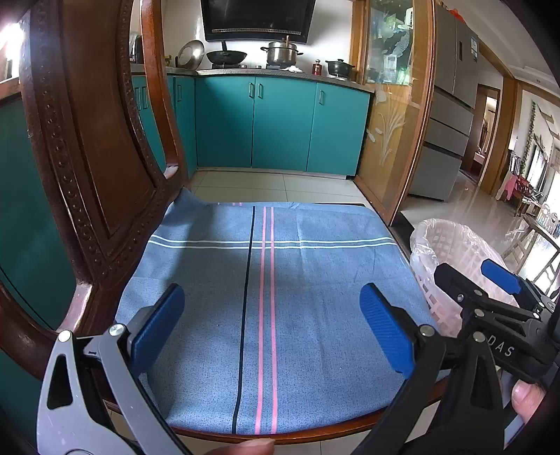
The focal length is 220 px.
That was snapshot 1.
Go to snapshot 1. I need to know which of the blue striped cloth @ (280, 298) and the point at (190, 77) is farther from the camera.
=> the point at (190, 77)
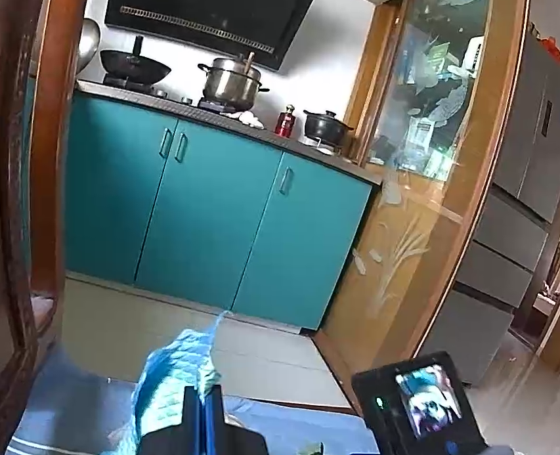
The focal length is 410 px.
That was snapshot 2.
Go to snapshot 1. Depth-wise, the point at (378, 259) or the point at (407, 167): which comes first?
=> the point at (378, 259)
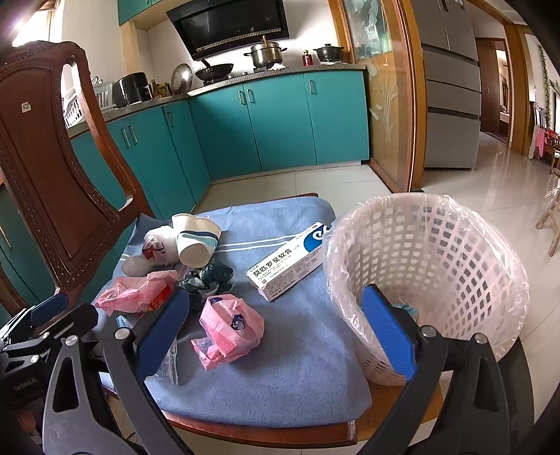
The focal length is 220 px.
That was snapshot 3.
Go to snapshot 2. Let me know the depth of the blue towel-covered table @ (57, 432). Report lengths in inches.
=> about 11.1 in
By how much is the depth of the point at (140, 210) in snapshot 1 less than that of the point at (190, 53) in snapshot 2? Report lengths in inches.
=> 60.2 in
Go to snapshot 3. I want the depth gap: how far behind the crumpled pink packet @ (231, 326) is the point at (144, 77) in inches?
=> about 32.8 in
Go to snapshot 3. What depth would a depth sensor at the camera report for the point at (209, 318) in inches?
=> about 7.1 in
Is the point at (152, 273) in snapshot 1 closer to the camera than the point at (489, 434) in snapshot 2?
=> yes
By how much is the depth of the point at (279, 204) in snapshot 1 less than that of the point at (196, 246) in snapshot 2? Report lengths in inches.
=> 44.8 in
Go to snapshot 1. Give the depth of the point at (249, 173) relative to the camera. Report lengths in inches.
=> about 63.4 in
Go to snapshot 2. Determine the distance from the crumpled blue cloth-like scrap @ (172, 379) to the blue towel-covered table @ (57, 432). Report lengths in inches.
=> about 10.6 in
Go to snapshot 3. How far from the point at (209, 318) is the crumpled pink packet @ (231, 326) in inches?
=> about 0.9 in
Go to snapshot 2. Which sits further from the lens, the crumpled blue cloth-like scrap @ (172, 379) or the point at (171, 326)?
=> the point at (171, 326)
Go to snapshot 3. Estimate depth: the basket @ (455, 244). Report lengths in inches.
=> about 10.7 in
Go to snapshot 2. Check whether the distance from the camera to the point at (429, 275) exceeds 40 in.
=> yes
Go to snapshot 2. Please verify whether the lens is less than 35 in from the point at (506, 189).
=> no
